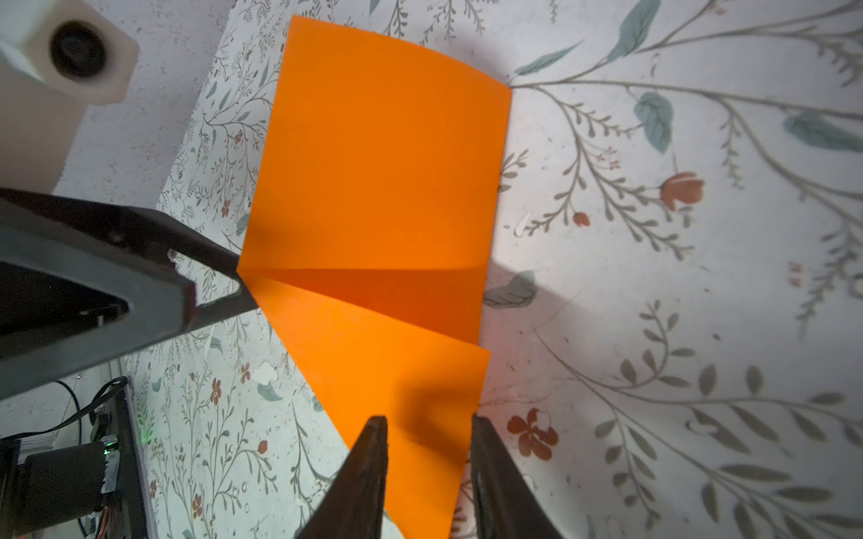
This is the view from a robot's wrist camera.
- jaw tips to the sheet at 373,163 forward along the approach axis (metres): 0.068
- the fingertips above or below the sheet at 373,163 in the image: below
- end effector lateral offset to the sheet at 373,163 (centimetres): left by 2.1
